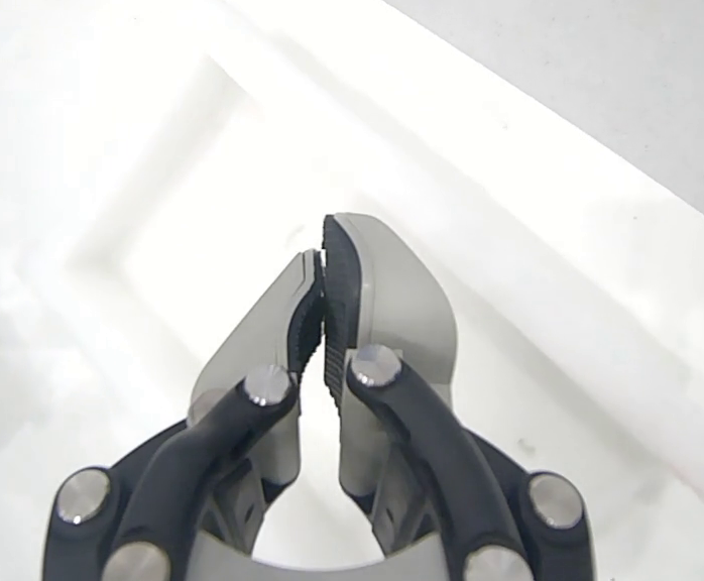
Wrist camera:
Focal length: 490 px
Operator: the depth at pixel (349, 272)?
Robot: approx. 10.3 cm
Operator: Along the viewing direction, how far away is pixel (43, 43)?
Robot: approx. 26.7 cm
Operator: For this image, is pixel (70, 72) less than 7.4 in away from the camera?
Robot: nope
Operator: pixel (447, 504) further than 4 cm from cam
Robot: yep
